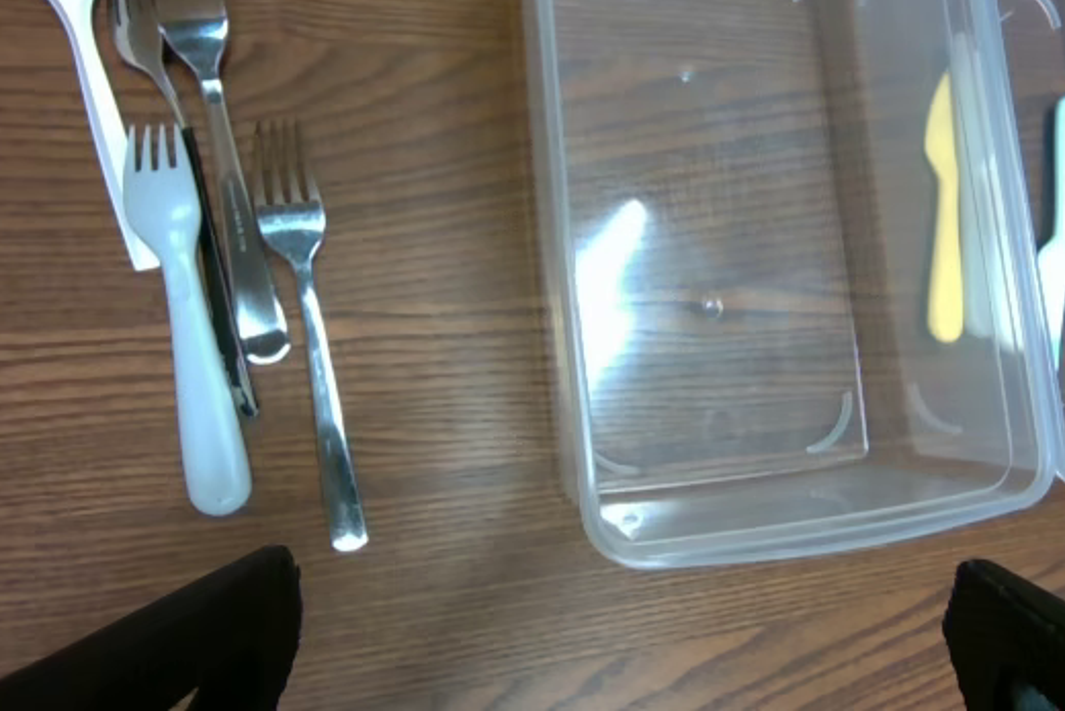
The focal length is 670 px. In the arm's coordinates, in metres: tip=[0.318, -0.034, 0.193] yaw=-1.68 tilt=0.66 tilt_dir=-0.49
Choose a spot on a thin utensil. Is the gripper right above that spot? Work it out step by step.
Thin utensil: at (162, 205)
Spot straight below the gripper: (493, 486)
Error right in the image ≈ -0.134 m
Error up in the image ≈ 0.108 m
Image right, in the arm's axes = (cos(yaw), sin(yaw)) = (cos(-1.68), sin(-1.68)) = (-0.109, -0.994)
Image up, in the arm's axes = (-sin(yaw), cos(yaw)) = (0.994, -0.109)
Move = error right × image right + error up × image up = -0.134 × (-0.109, -0.994) + 0.108 × (0.994, -0.109) = (0.122, 0.121) m
New position = tip + move = (0.318, -0.034) + (0.122, 0.121) = (0.440, 0.087) m
Length of the move = √(0.122² + 0.121²) = 0.172 m
Lined up (within 0.02 m)? 0.172 ≥ 0.02, so no
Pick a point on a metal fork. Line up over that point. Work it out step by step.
Metal fork: at (136, 23)
Spot straight below the gripper: (493, 486)
Error right in the image ≈ -0.152 m
Error up in the image ≈ 0.185 m
Image right, in the arm's axes = (cos(yaw), sin(yaw)) = (cos(-1.68), sin(-1.68)) = (-0.109, -0.994)
Image up, in the arm's axes = (-sin(yaw), cos(yaw)) = (0.994, -0.109)
Move = error right × image right + error up × image up = -0.152 × (-0.109, -0.994) + 0.185 × (0.994, -0.109) = (0.200, 0.131) m
New position = tip + move = (0.318, -0.034) + (0.200, 0.131) = (0.518, 0.097) m
Length of the move = √(0.200² + 0.131²) = 0.239 m
Lined up to begin with (within 0.02 m)? 0.239 ≥ 0.02, so no
